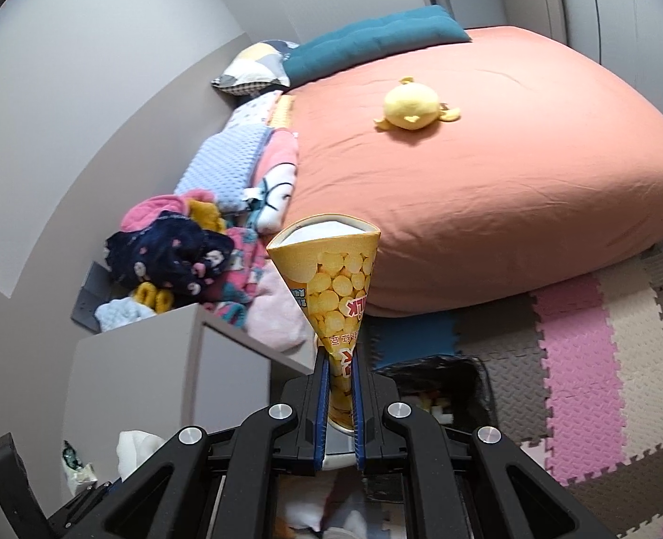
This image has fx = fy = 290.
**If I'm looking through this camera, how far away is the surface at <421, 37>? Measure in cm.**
Roughly 118.4 cm

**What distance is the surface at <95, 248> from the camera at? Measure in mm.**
Roughly 605 mm

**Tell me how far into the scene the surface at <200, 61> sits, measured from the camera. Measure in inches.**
Roughly 47.6 in

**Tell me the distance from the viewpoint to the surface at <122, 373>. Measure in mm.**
Roughly 343 mm

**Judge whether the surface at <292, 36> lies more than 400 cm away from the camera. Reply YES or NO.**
NO

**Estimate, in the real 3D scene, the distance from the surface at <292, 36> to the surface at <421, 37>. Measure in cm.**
Roughly 127.2 cm

